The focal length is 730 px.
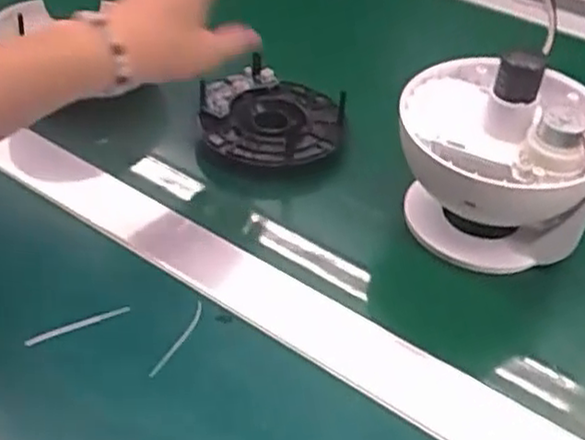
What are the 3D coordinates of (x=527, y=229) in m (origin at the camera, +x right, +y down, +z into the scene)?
(0.138, 0.005, 0.431)

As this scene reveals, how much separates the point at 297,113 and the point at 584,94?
0.182 m

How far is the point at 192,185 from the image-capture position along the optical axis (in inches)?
18.74

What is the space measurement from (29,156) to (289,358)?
0.742 ft

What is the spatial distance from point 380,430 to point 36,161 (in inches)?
10.88

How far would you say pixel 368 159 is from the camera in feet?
1.528

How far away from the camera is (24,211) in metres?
0.428

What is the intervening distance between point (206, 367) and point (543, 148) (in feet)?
0.669

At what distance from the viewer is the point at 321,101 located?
52.7 cm

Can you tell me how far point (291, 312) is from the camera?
0.399 m

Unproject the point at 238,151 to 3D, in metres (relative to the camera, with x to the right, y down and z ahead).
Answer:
(-0.035, -0.044, 0.475)

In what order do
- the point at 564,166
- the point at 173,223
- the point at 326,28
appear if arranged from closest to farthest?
the point at 564,166, the point at 173,223, the point at 326,28

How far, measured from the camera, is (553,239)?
1.366 feet

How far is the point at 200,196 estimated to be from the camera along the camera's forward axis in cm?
47.3

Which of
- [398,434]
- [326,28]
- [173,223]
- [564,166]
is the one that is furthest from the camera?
[326,28]

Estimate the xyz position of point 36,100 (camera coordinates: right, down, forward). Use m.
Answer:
(-0.129, -0.060, 0.367)

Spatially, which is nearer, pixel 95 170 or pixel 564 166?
pixel 564 166

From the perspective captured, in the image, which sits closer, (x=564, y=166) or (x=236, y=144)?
(x=564, y=166)

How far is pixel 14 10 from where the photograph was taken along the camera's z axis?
0.527m

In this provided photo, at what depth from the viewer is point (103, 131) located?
1.663 ft

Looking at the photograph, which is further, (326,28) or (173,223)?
(326,28)

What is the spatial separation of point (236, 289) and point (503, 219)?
15.5 cm

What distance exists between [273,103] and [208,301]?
0.587 ft
